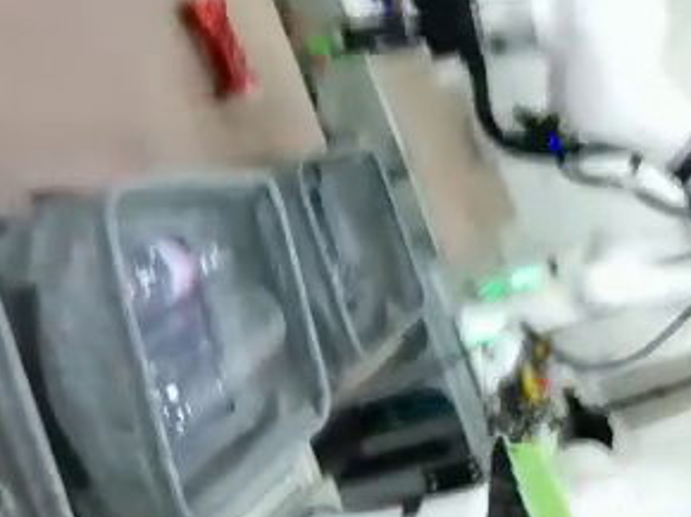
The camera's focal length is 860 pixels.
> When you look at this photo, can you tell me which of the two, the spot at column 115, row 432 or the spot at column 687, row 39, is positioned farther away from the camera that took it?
the spot at column 687, row 39
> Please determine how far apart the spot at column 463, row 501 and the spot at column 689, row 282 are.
1.50 m
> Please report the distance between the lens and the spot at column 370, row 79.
1.95 m
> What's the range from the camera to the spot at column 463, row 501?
0.98 m
